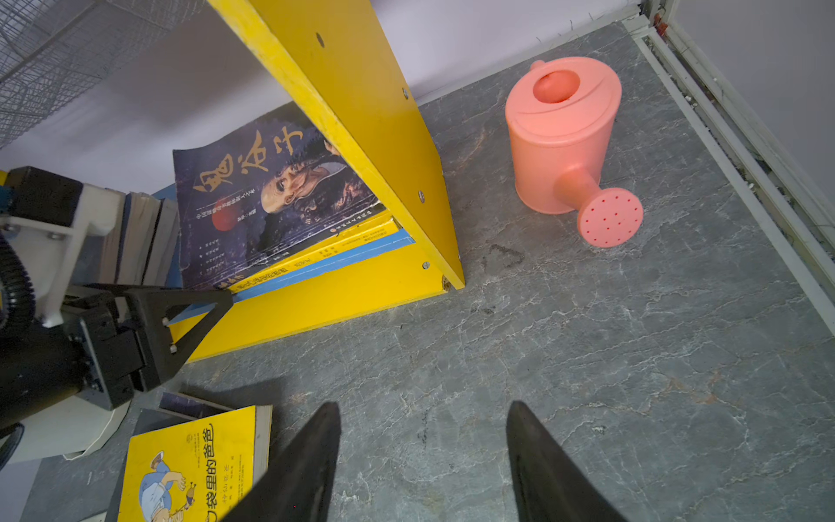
Prompt: From fingertips to the bright yellow book @ (195, 466), what's the distance? Answer in a sentence.
Response: The separation between the fingertips and the bright yellow book @ (195, 466) measures 41.2 cm.

Prompt: To point my fingers straight at the dark portrait book @ (271, 191), up or down in my image? Answer in a sentence.
Response: Going by the hand-eye camera, the hand must shift toward the dark portrait book @ (271, 191) up.

Prompt: How far does the TCP still need to travel forward to reach the level of the pink watering can @ (566, 136)? Answer in a sentence.
Response: Looking down the gripper's axis, the fingertips are behind the pink watering can @ (566, 136) by 20.1 cm.

Prompt: Find the depth of the dark portrait book @ (271, 191). Answer in a sentence.
Response: The image puts the dark portrait book @ (271, 191) at a depth of 26.9 cm.

Prompt: Which way is the pink watering can @ (566, 136), left or right of the gripper jaws? Answer in a sentence.
Response: Measured against the claw, the pink watering can @ (566, 136) lies right.

